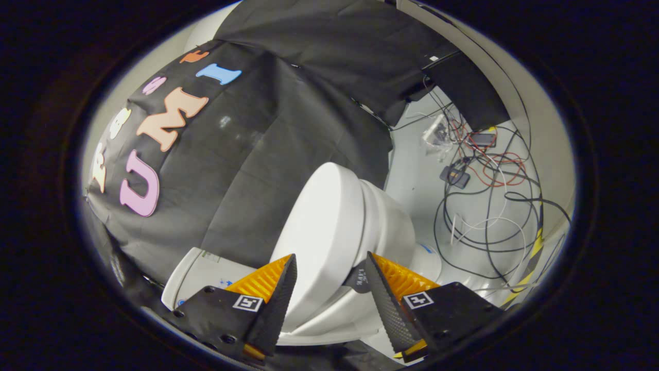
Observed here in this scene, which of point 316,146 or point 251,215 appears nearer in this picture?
point 251,215

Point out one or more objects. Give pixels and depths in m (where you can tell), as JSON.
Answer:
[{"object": "yellow-and-black striped strip", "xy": [535, 247]}, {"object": "black cloth wall", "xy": [257, 154], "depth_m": 0.698}]

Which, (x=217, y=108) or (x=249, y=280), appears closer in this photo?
(x=249, y=280)

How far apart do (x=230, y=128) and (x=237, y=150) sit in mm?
136

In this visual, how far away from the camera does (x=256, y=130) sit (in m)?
0.70

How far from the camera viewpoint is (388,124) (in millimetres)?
1094

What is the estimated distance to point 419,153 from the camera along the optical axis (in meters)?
0.74

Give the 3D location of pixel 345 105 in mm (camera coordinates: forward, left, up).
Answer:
(931, -79, 626)

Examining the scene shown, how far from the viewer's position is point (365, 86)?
0.90 metres

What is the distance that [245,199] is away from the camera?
2.174ft

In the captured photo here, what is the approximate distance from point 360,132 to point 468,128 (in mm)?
637

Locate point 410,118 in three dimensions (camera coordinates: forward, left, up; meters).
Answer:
(0.925, -0.508, 0.556)

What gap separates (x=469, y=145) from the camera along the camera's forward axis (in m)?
0.44

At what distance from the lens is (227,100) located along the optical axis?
60.1 cm

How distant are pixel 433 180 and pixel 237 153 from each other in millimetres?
842

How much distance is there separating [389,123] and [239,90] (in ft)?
3.34

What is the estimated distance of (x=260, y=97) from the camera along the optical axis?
0.70 metres

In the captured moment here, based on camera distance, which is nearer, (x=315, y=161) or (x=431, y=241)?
(x=431, y=241)
